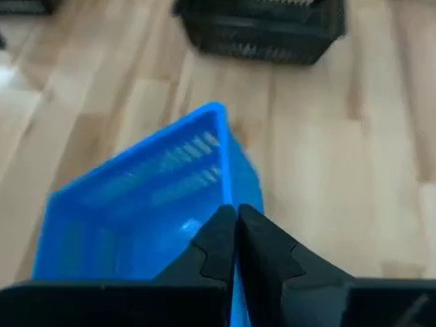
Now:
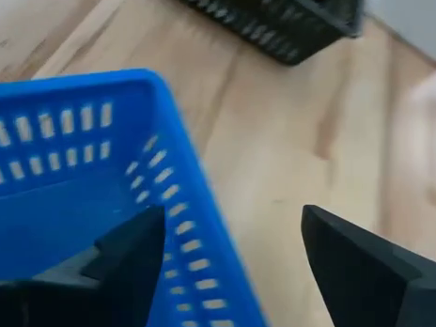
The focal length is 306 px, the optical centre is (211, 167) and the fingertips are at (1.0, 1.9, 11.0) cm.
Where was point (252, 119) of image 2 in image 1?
[297, 113]
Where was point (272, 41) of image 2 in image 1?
[291, 56]
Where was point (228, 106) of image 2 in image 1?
[278, 111]
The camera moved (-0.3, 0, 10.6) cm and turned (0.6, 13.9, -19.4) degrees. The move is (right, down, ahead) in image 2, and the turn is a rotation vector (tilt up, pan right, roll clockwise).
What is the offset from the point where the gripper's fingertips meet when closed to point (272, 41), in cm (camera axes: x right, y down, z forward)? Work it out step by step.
Match in image 1: (291, 56)
Lens distortion: small
Corrected for the turn = (291, 56) rotated by (-0.6, -13.9, 19.4) degrees = (246, 84)
Shift in y = 84 − 41 = 43 px
Pixels from centre = 84 − 167 = -83 px
Depth = (focal length × move down − pixels from centre × move ahead) / shift = (306 × 0 − (-83) × 10.6) / 43 = (0 − (-879.8)) / 43 = 879.8 / 43 = 20.5 cm
Right of the camera = (x − centre x) × depth / focal length = (272 − 211) × 20.5 / 306 = 4.1 cm
Down from the camera = (y − centre y) × depth / focal length = (41 − 167) × 20.5 / 306 = -8.4 cm
Offset = (right, down, depth) − fingertips = (4.1, -8.4, 20.5) − (1.0, 1.9, 11.0) = (3.1, -10.3, 9.5) cm
Is that point where the fingertips would close? no
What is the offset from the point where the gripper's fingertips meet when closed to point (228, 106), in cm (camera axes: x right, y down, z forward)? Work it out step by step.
Match in image 1: (278, 111)
Lens distortion: small
Corrected for the turn = (278, 111) rotated by (-0.6, -13.9, 19.4) degrees = (218, 128)
Shift in y = 128 − 106 = 22 px
Pixels from centre = 128 − 167 = -39 px
Depth = (focal length × move down − pixels from centre × move ahead) / shift = (306 × 0 − (-39) × 10.6) / 22 = (0 − (-413.4)) / 22 = 413.4 / 22 = 18.8 cm
Right of the camera = (x − centre x) × depth / focal length = (228 − 211) × 18.8 / 306 = 1.0 cm
Down from the camera = (y − centre y) × depth / focal length = (106 − 167) × 18.8 / 306 = -3.7 cm
Offset = (right, down, depth) − fingertips = (1.0, -3.7, 18.8) − (1.0, 1.9, 11.0) = (0.0, -5.6, 7.8) cm
Is that point where the fingertips would close? no
